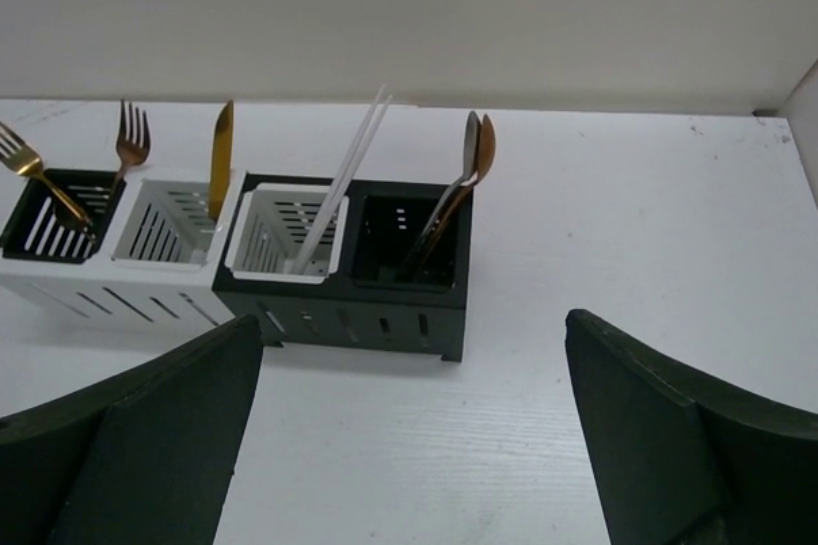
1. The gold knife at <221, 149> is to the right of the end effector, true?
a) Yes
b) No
b
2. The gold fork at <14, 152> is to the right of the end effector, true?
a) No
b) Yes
a
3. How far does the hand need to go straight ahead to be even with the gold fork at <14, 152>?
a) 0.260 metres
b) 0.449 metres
a
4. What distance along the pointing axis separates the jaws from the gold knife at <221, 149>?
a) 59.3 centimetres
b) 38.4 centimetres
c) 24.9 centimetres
c
